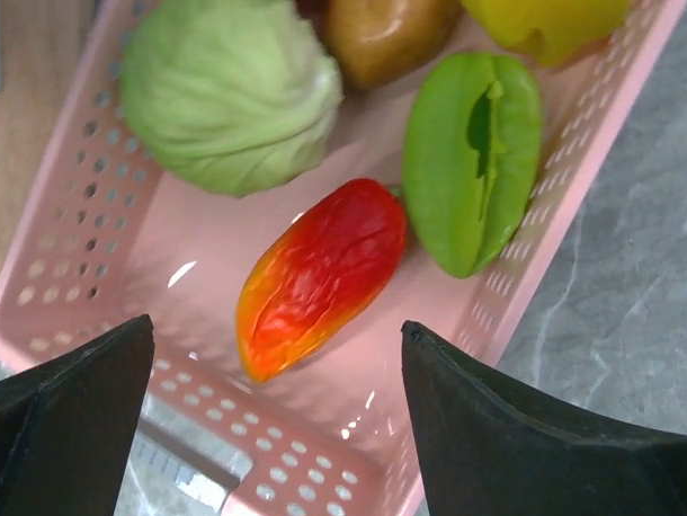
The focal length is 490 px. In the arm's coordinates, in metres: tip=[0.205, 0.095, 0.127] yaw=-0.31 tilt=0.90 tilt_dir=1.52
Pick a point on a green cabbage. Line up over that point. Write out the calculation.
Green cabbage: at (232, 92)
Spot straight below the gripper: (333, 307)
Gap right in the image ≈ -0.031 m
Gap up in the image ≈ 0.087 m
Image right, in the arm's axes = (cos(yaw), sin(yaw)) = (cos(-0.31), sin(-0.31)) = (0.952, -0.305)
Image up, in the arm's axes = (-sin(yaw), cos(yaw)) = (0.305, 0.952)
Move = gap right · image right + gap up · image up = -0.031 · (0.952, -0.305) + 0.087 · (0.305, 0.952) = (-0.003, 0.092) m
New position = tip + move = (0.205, 0.095) + (-0.003, 0.092) = (0.202, 0.187) m
Distance to move = √((-0.003)² + 0.092²) = 0.092 m
Lined up before moving (within 0.02 m)? 0.092 ≥ 0.02, so no
